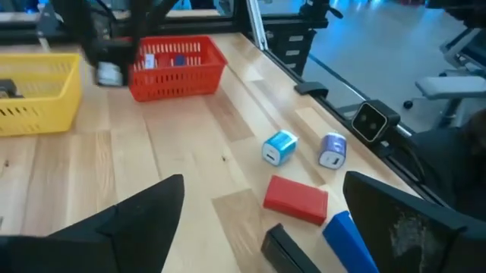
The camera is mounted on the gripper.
The light-blue plug adapter located at <280, 146> lies ahead of the gripper tips, along the gripper axis, by 17.0 cm.
With respect to the fingers, the light-blue plug adapter located at <280, 146> is located on the right.
